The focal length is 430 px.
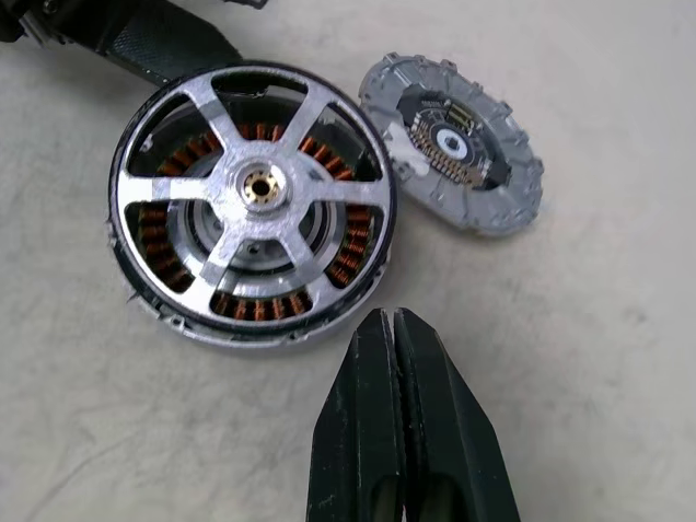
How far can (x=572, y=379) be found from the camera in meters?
0.16

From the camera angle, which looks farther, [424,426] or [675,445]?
[675,445]

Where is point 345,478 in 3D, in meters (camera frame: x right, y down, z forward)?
(0.000, 0.030, 0.059)

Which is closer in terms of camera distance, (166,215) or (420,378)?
(420,378)

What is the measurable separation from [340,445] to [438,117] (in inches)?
5.98

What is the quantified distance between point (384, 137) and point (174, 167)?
7.0 cm

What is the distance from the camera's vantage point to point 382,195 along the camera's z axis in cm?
13.2

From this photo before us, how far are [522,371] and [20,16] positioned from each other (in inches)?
7.67

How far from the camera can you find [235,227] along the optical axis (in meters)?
0.12

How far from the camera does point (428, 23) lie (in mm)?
224

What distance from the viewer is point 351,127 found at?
140mm

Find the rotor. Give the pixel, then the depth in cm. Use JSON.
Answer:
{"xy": [255, 207], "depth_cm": 12.1}

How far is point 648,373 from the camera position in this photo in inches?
6.60

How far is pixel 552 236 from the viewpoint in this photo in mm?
184

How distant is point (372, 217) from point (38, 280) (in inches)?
4.25

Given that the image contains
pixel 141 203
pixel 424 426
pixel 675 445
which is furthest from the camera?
pixel 675 445

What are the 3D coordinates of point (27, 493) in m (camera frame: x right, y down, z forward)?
(-0.084, 0.061, 0.110)

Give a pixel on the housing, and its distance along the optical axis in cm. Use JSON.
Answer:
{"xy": [163, 310], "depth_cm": 11.6}

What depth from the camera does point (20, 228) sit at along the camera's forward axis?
5.51 inches
